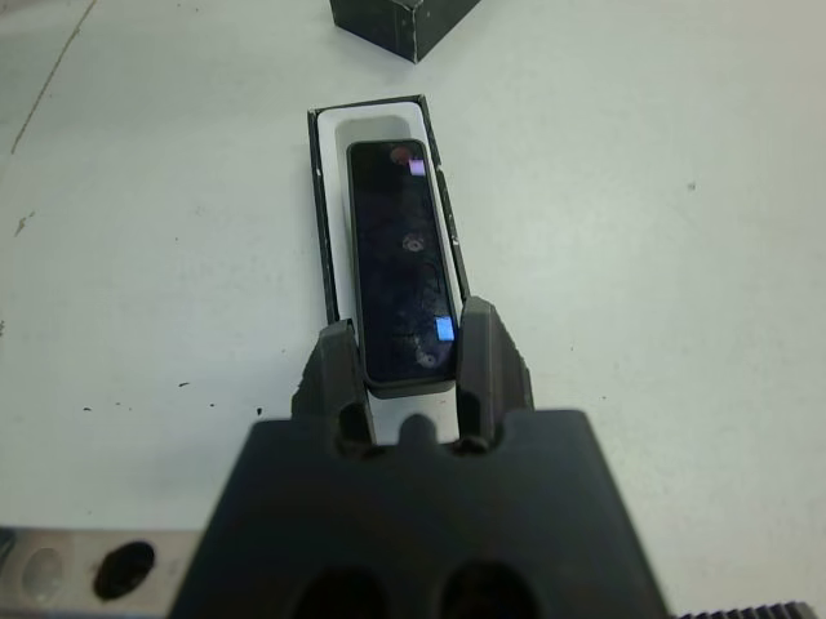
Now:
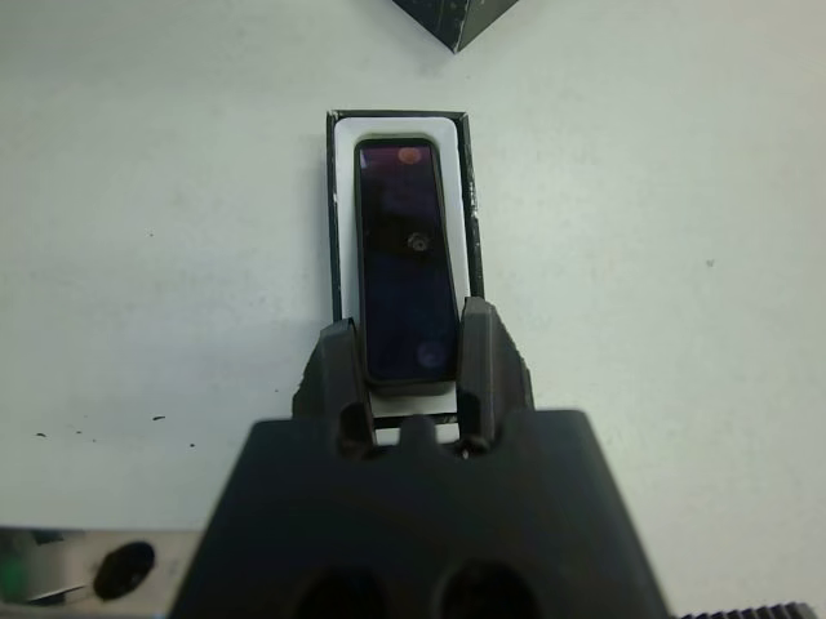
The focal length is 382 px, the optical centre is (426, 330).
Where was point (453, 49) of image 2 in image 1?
[413, 60]
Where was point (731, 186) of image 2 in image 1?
[696, 121]
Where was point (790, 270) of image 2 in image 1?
[779, 184]
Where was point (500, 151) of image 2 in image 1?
[464, 129]
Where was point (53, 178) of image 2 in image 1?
[96, 208]
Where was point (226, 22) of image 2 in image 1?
[227, 76]
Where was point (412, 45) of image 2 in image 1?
[378, 65]
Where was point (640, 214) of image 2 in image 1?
[608, 158]
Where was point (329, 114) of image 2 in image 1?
[309, 112]
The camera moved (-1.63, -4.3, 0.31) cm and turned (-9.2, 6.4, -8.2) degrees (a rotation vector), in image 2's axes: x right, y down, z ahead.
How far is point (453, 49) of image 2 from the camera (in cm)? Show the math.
Match in image 1: (413, 60)
Lens distortion: small
Corrected for the turn = (413, 60) rotated by (9.2, -6.4, 8.2) degrees = (415, -48)
Parallax in y = -48 - 49 = -97 px
Pixels from centre = -48 - 330 = -378 px
Depth = (focal length · move down - pixels from centre · move ahead) / parallax = (382 · (-4.3) - (-378) · 0.31) / (-97) = (-1642.6 - (-117.18)) / (-97) = -1525.42 / (-97) = 15.7 cm
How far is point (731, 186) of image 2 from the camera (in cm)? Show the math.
Match in image 1: (696, 121)
Lens distortion: small
Corrected for the turn = (696, 121) rotated by (9.2, -6.4, 8.2) degrees = (689, 94)
Parallax in y = 94 - 186 = -92 px
Pixels from centre = 94 - 330 = -236 px
Depth = (focal length · move down - pixels from centre · move ahead) / parallax = (382 · (-4.3) - (-236) · 0.31) / (-92) = (-1642.6 - (-73.16)) / (-92) = -1569.44 / (-92) = 17.1 cm
